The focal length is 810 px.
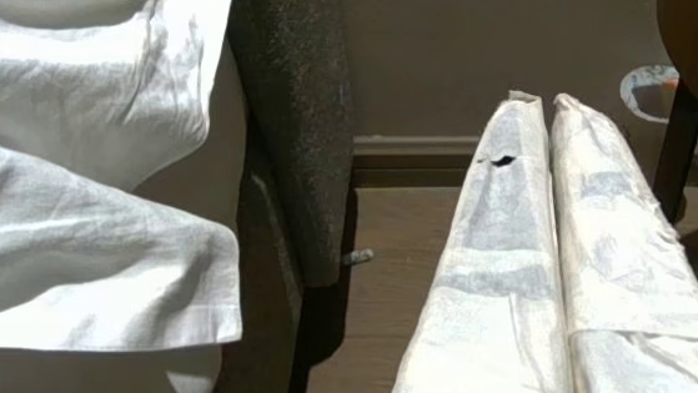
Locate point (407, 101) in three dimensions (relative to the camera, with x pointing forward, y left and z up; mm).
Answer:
(992, -75, 118)

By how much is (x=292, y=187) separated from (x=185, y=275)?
1.273 feet

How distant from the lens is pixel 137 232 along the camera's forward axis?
315mm

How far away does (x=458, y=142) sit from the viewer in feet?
3.36

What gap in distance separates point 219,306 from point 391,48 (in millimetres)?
631

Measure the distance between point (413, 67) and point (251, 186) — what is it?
1.213 ft

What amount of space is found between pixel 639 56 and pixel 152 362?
0.70 meters

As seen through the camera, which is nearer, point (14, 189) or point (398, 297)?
point (14, 189)

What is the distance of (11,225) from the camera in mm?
290

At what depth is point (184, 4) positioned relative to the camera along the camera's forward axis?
429mm

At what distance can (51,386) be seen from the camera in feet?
1.08

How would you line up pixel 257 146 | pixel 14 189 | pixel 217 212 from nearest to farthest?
pixel 14 189 < pixel 217 212 < pixel 257 146

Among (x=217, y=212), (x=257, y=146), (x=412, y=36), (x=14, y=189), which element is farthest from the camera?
(x=412, y=36)

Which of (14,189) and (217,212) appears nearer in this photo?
(14,189)

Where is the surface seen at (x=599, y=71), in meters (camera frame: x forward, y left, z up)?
(0.924, -0.299, 0.149)

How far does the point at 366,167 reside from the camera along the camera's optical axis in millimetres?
1070

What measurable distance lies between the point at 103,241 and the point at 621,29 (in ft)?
2.36

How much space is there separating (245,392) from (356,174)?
1.655 ft

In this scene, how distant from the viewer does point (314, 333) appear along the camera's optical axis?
925 millimetres

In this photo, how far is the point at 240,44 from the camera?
58.0cm

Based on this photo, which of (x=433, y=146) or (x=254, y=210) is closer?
(x=254, y=210)

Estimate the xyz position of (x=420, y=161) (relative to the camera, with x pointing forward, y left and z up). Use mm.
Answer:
(1049, -96, 46)

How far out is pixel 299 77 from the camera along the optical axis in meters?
0.65
